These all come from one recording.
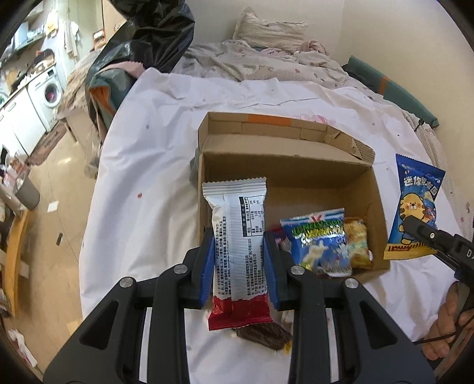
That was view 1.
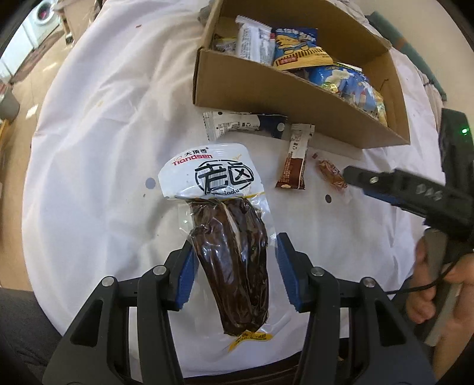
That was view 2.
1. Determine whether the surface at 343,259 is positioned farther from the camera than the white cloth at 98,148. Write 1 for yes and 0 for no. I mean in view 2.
1
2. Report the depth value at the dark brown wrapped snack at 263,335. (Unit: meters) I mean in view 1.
Around 0.191 meters
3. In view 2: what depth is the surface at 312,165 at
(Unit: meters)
Around 0.194 meters
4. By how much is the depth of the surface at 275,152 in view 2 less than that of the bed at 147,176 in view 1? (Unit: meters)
0.156 meters
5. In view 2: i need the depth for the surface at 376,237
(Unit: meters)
Around 0.194 meters
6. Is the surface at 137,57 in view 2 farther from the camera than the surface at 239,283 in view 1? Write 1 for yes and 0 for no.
1
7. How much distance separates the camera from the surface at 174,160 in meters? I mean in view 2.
Around 0.121 meters
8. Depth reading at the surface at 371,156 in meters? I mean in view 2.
Around 0.232 meters
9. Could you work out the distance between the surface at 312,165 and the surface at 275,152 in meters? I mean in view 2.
Around 0.047 meters
